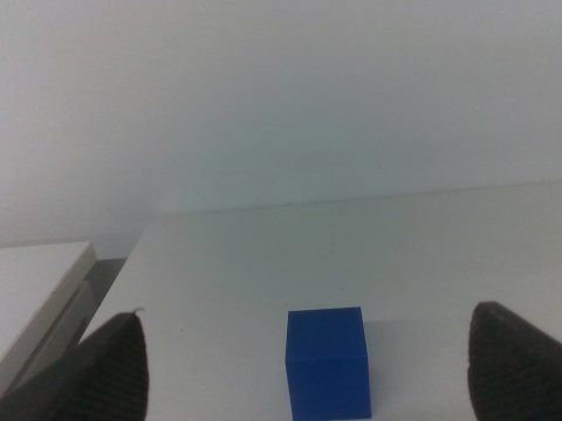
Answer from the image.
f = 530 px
depth of the blue cube at pixel (327, 360)
[m] Answer in a sentence. Answer: In this image, the depth of the blue cube at pixel (327, 360) is roughly 0.308 m.
What distance is the grey ledge at pixel (45, 316) from the camera at? [m] Answer in a sentence. Answer: The grey ledge at pixel (45, 316) lies at roughly 0.487 m from the camera.
Has the point at (190, 109) got more than 0.9 m of space between it and the camera? Write 1 for yes and 0 for no. Answer: 0
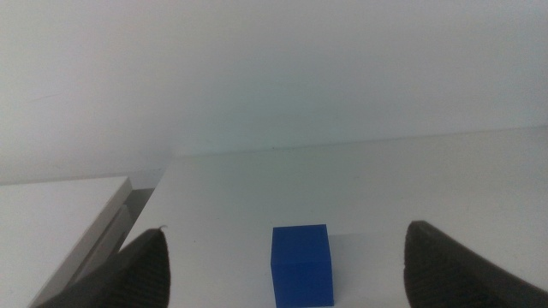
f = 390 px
depth of the blue cube at pixel (301, 264)
[m] Answer in a sentence. Answer: In this image, the depth of the blue cube at pixel (301, 264) is roughly 0.310 m.
What distance is the point at (342, 162) from the camera at? [m] Answer in a sentence. Answer: The point at (342, 162) lies at roughly 0.571 m from the camera.
Has the point at (74, 178) got more than 1.1 m of space between it and the camera? Write 1 for yes and 0 for no. Answer: 0
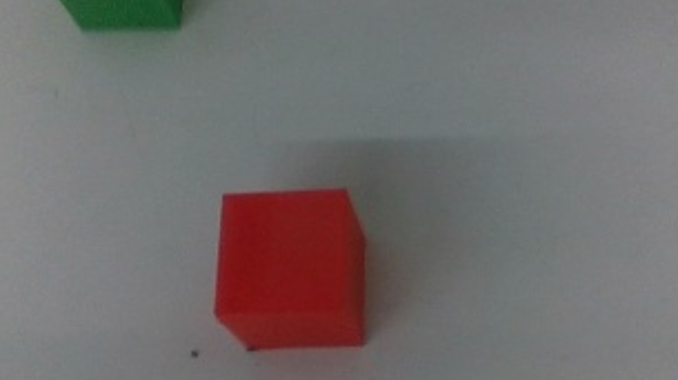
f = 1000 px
depth of the red cube at pixel (292, 267)
[m] Answer in a sentence. Answer: In this image, the depth of the red cube at pixel (292, 267) is roughly 0.367 m.
What distance is the point at (90, 187) from the camera at? [m] Answer in a sentence. Answer: The point at (90, 187) lies at roughly 0.460 m from the camera.
Has the point at (492, 125) got more than 0.2 m of space between it and the camera? Write 1 for yes and 0 for no. Answer: 1
